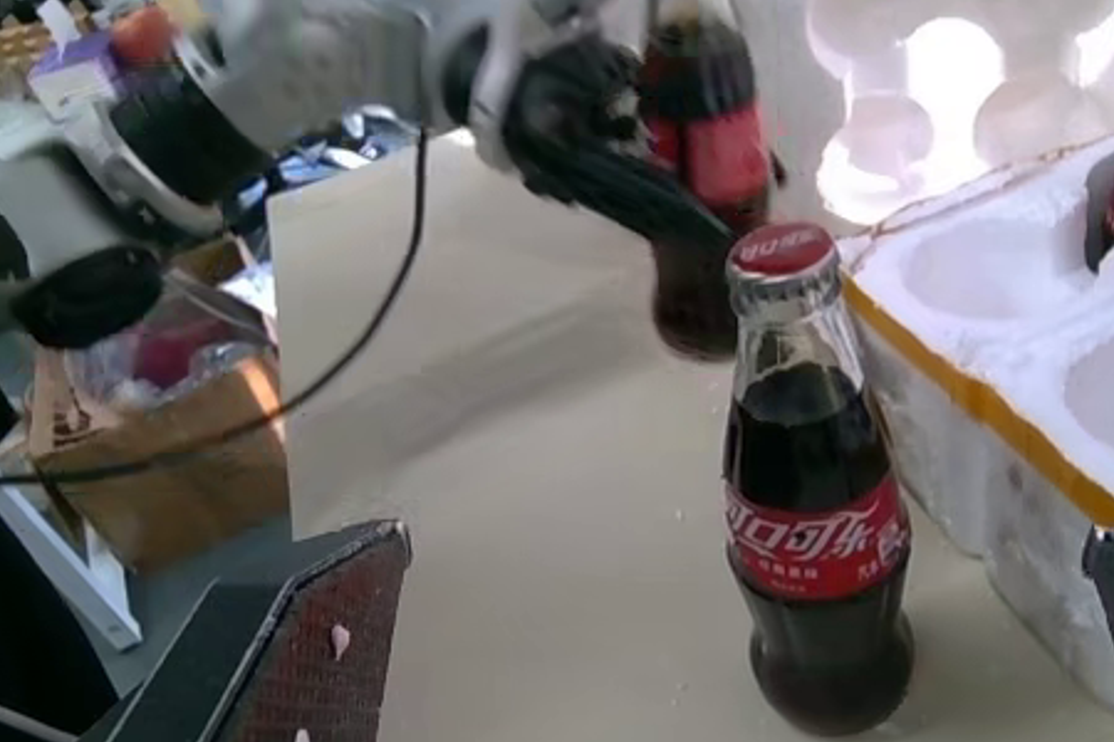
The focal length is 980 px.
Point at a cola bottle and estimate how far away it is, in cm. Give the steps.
Position in the image: (820, 528)
Edges: (726, 484), (894, 474)
Apparent size = sqrt((894 - 726)^2 + (484 - 474)^2) = 168 px
Physical size ≈ 4.7 cm
Distance from the camera = focal length * physical size / apparent size = 980 * 4.7 / 168 = 27.4 cm
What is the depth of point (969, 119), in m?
0.472
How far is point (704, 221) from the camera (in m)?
0.407
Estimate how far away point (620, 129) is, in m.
0.392
